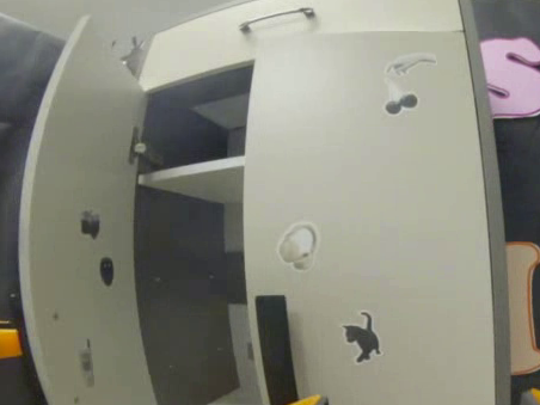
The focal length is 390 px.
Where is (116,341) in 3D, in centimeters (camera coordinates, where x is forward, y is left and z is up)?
(47.8, 23.1, -19.9)

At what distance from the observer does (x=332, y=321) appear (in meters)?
0.39

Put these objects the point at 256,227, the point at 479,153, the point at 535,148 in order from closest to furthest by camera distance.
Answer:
the point at 479,153 → the point at 256,227 → the point at 535,148

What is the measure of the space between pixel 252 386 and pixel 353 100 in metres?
0.70

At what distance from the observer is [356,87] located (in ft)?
1.42

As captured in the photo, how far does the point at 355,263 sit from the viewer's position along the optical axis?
1.297ft

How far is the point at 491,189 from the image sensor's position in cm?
34.8

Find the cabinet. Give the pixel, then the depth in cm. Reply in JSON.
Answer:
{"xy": [305, 23], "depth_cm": 48.6}

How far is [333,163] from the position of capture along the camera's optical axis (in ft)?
1.40

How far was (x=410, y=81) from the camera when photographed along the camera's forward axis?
40.6cm

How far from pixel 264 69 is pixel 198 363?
22.47 inches

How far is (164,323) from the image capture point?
603 millimetres

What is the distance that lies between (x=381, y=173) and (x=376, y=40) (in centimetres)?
20.3

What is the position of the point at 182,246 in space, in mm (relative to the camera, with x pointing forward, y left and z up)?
(689, 164, -85)

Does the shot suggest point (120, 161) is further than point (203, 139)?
No

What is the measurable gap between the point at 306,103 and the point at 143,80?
1.011 ft

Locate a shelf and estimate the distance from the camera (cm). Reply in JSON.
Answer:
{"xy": [197, 173], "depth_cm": 56.4}

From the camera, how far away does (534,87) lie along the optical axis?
0.64m

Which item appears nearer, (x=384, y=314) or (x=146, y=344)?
(x=384, y=314)
